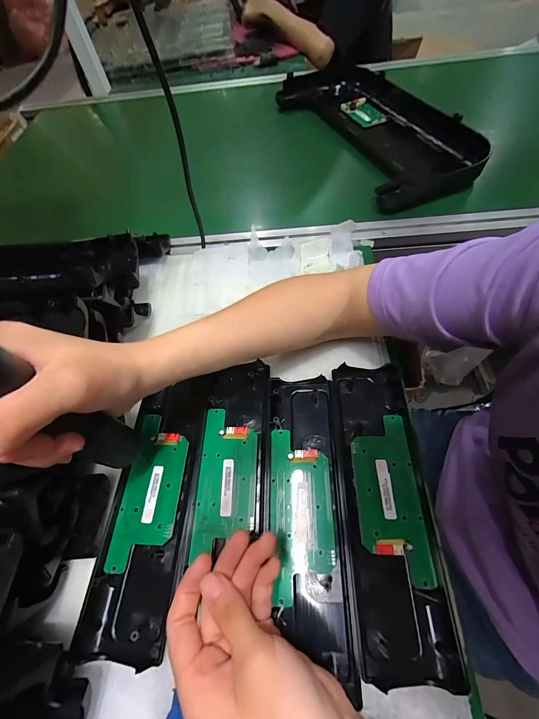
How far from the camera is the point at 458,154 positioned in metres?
0.516

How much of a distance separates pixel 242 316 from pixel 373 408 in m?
0.166

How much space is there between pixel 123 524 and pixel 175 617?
4.24 inches

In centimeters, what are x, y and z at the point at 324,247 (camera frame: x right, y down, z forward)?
(8.1, -16.6, 44.1)

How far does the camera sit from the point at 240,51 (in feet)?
2.822

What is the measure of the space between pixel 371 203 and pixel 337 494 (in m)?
0.463

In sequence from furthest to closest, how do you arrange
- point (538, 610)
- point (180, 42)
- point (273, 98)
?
point (180, 42), point (273, 98), point (538, 610)

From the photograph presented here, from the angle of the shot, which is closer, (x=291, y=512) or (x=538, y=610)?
(x=291, y=512)

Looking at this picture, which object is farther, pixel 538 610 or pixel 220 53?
pixel 220 53

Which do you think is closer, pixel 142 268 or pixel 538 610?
pixel 538 610

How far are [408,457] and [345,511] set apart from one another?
76 millimetres

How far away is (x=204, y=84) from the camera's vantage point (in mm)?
802

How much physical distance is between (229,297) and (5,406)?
0.992 ft

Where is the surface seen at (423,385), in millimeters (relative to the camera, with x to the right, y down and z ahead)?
(466, 78, 902)

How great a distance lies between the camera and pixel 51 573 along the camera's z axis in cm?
24.5

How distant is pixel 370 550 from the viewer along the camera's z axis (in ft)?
0.799

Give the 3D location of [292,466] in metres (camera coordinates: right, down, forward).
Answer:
(0.022, 0.101, 0.281)

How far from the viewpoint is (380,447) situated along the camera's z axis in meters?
0.283

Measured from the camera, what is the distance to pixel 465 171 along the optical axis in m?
0.448

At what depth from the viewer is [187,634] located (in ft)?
0.608

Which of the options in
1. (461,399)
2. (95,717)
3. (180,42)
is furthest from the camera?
(461,399)

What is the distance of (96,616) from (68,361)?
0.221 m

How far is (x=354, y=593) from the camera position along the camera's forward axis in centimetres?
23.7
